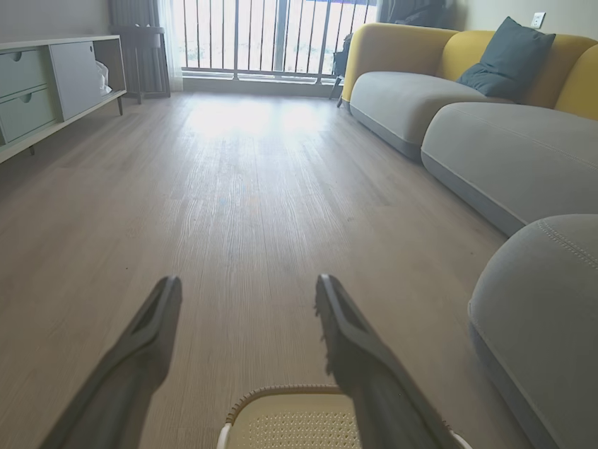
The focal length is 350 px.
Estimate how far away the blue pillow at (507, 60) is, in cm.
147.9
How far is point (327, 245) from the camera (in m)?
1.073
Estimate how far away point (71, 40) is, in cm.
151.7
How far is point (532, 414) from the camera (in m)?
0.512
